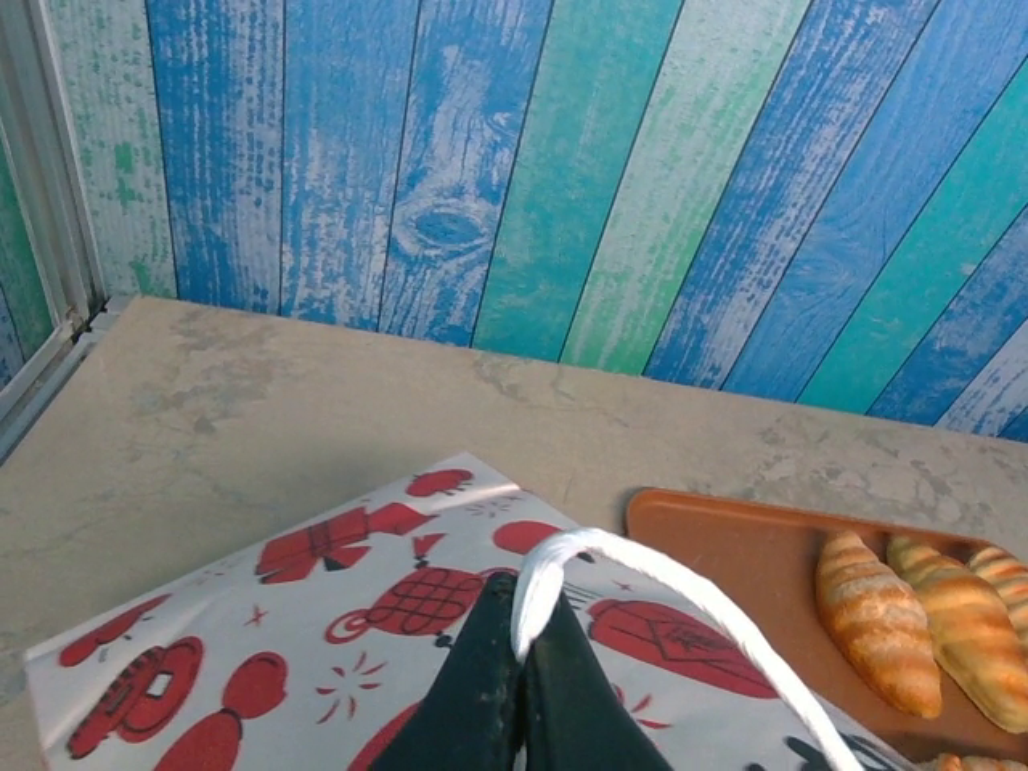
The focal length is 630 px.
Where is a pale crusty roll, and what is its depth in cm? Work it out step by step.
Pixel: (872, 614)
Endpoints: (843, 654), (919, 601)
Size in pixels = √((919 - 843)² + (654 - 601)²) = 93 px
Actual size ≈ 6.6 cm
Distance from the camera = focal length × actual size / size in pixels = 630 × 6.6 / 93 = 44.7 cm
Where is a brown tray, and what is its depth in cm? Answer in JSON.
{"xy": [758, 550], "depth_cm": 50.8}
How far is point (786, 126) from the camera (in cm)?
52.5
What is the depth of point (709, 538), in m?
0.506
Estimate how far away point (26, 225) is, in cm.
49.9
